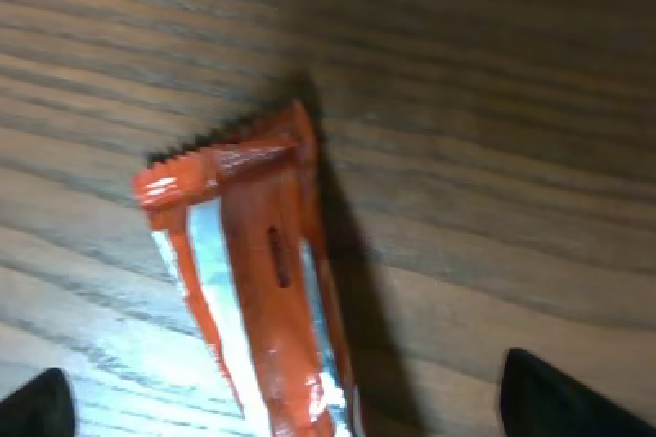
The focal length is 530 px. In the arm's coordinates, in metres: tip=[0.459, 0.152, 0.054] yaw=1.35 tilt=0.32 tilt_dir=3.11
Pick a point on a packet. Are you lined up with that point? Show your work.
Packet: at (229, 197)
Spot straight below the gripper: (280, 352)
Gap right in the image ≈ -0.012 m
Gap up in the image ≈ 0.034 m
Image right, in the arm's axes = (cos(yaw), sin(yaw)) = (cos(1.35), sin(1.35)) = (0.219, 0.976)
Image up, in the arm's axes = (-sin(yaw), cos(yaw)) = (-0.976, 0.219)
Move = gap right × image right + gap up × image up = -0.012 × (0.219, 0.976) + 0.034 × (-0.976, 0.219) = (-0.036, -0.004) m
Goal = tip + move = (0.459, 0.152) + (-0.036, -0.004) = (0.423, 0.148) m
Length of the move = √((-0.036)² + (-0.004)²) = 0.036 m
Lined up (within 0.02 m)? 0.036 ≥ 0.02, so no
